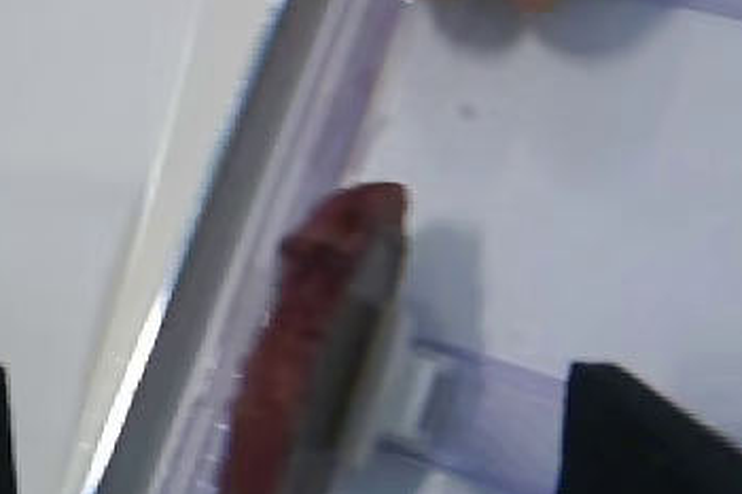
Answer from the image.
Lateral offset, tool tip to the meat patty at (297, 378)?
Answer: 0.3 centimetres right.
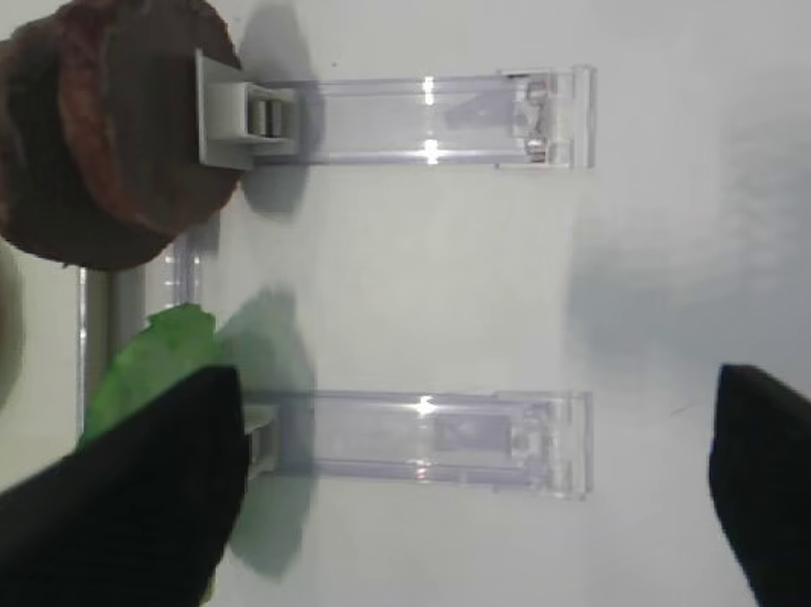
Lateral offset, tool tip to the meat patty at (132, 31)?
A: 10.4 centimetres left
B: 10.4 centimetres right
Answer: A
